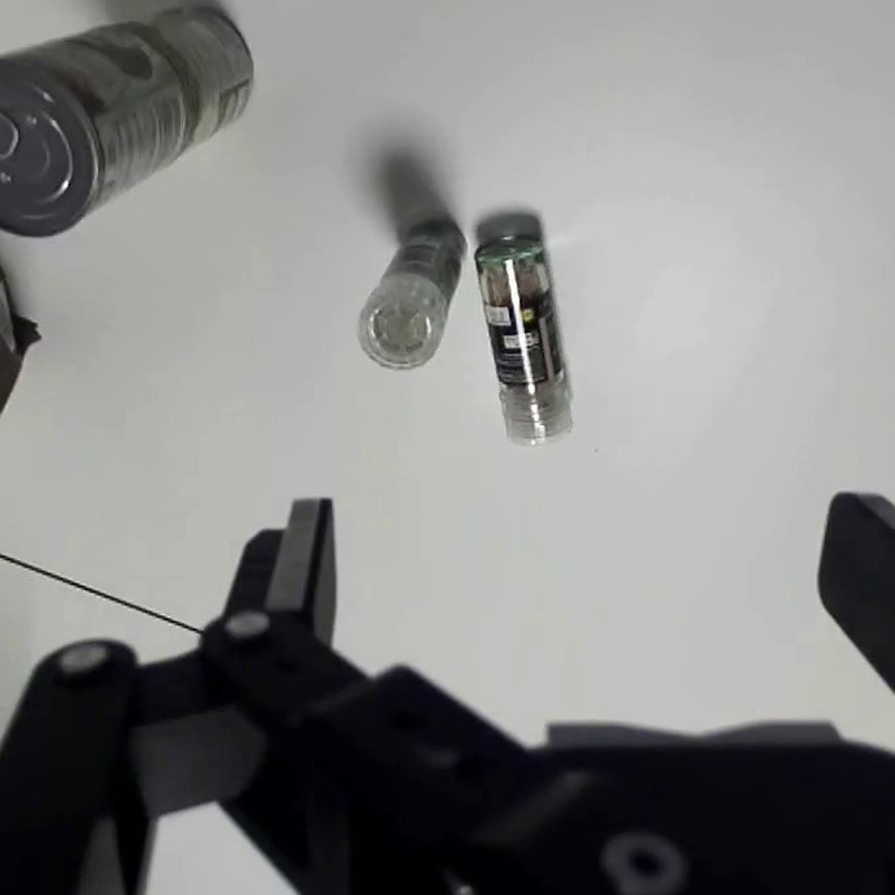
Width of the bottle seen at (x=514, y=278) greater than 3 inches? (yes/no) No.
Work out how far the bottle seen at (x=514, y=278) is from the camera's viewpoint. 21.4 inches.
Please estimate the real-world length of the bottle seen at (x=514, y=278), taking its longest visible dimension. 5.4 inches.
